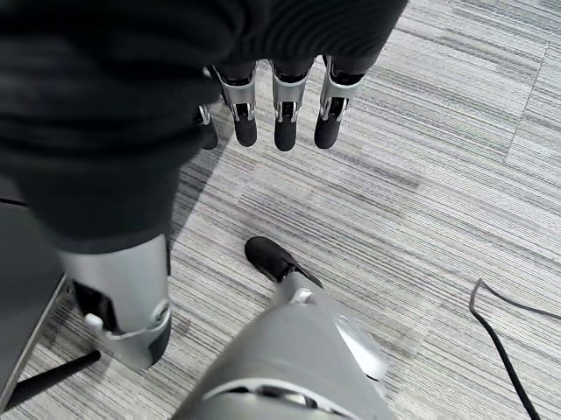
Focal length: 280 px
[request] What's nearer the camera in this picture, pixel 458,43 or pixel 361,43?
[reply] pixel 361,43
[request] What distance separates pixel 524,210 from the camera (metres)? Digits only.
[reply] 0.531
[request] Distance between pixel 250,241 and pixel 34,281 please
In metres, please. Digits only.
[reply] 0.342
